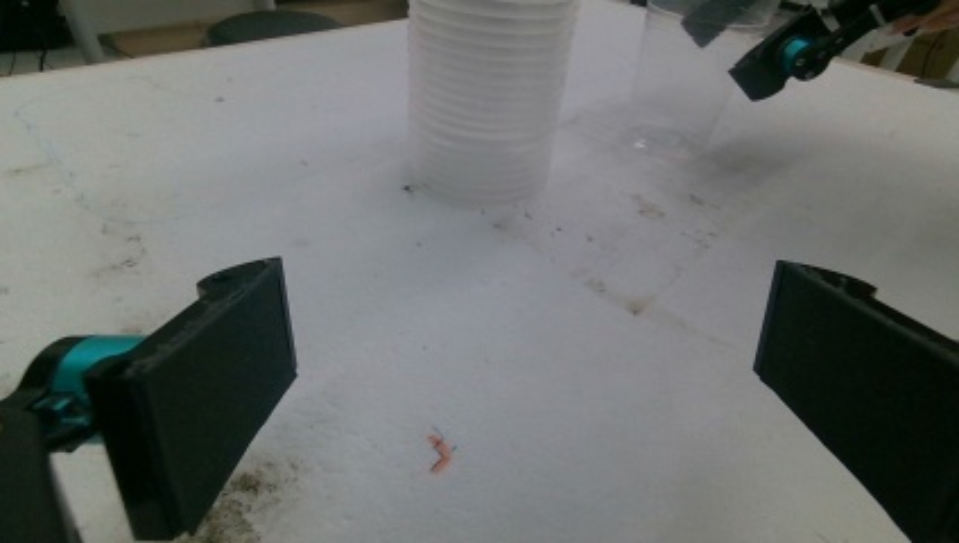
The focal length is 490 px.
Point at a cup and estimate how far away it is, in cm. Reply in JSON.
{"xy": [487, 44], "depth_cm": 18.5}
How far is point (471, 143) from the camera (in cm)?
21.0
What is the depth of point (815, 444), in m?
0.15
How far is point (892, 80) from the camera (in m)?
0.47
